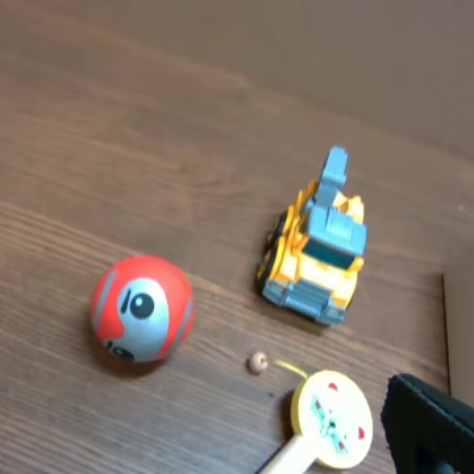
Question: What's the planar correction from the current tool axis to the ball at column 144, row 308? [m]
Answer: 0.017 left / 0.055 down

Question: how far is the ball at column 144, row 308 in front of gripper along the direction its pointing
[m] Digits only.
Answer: 0.107

